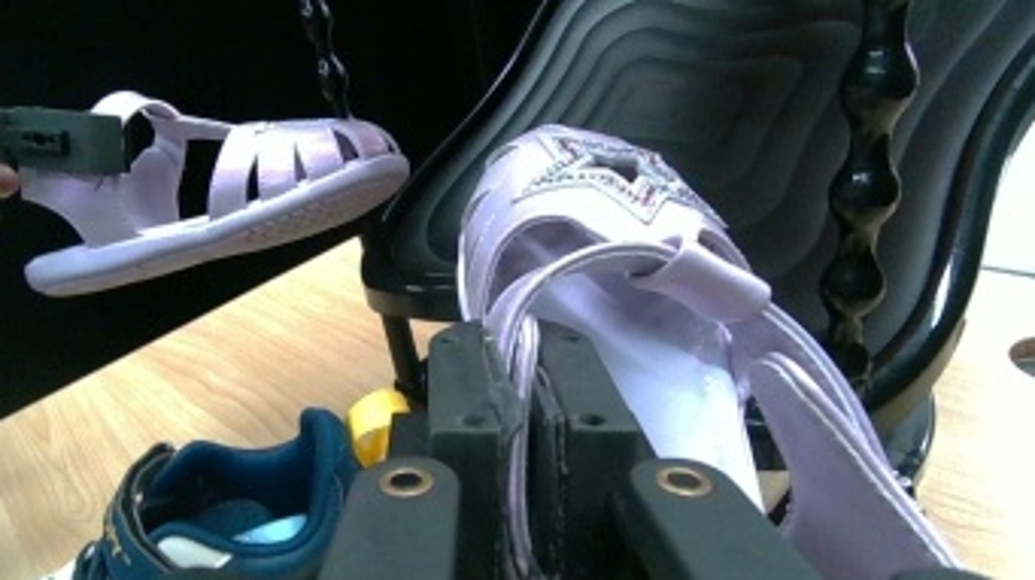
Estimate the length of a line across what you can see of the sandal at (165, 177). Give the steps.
Real size: about 14.8 cm
Edge pixels: (47, 207), (374, 125)
Size in the image = sqrt((374 - 47)^2 + (207 - 125)^2) = 337 px
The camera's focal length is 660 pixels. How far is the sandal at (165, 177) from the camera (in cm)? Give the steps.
Distance from the camera = focal length * real size / size in the image = 660 * 14.8 / 337 = 29.0 cm
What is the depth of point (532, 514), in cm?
8.6
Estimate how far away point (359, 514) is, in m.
0.066
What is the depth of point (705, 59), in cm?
33.5
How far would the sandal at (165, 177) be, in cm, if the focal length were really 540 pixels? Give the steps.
Distance from the camera = focal length * real size / size in the image = 540 * 14.8 / 337 = 23.7 cm
